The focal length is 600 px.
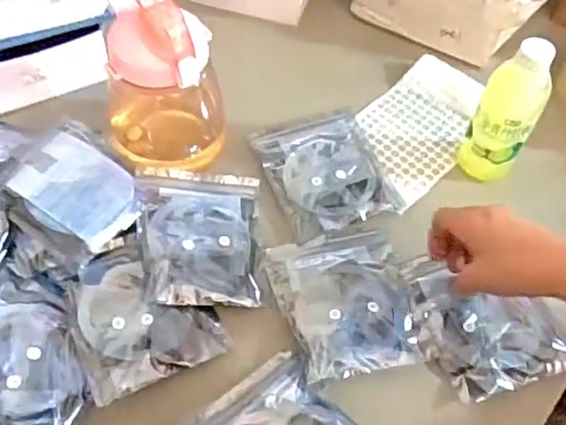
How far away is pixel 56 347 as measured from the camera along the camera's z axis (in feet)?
1.677

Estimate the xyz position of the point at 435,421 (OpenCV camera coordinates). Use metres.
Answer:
(0.131, 0.180, 0.516)

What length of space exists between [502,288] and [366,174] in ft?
0.696

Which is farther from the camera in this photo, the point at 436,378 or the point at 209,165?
the point at 209,165

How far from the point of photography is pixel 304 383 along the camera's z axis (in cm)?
52.1

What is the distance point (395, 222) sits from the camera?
2.062 ft

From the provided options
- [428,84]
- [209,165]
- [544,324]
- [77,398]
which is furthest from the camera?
[428,84]

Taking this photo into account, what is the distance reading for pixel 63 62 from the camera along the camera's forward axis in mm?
682

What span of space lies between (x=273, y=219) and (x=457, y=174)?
0.219 m

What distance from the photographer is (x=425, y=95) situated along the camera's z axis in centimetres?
74.5

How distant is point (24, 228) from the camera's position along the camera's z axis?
0.554m

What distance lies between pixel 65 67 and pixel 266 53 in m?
0.298

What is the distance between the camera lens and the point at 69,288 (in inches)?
21.54

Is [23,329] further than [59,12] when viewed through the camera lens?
No

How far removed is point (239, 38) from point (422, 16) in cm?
25.6

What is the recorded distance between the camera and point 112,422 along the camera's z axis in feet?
1.629

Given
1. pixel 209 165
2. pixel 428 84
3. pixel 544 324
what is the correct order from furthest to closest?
pixel 428 84 > pixel 209 165 > pixel 544 324

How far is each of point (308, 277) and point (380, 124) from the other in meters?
0.233

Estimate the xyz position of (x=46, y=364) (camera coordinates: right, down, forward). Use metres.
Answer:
(-0.198, 0.126, 0.501)

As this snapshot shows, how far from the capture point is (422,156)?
27.28 inches

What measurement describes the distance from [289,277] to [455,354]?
168 millimetres

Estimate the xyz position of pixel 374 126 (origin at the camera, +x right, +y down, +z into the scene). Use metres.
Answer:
(0.108, -0.103, 0.714)

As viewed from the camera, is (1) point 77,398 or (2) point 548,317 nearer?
(1) point 77,398
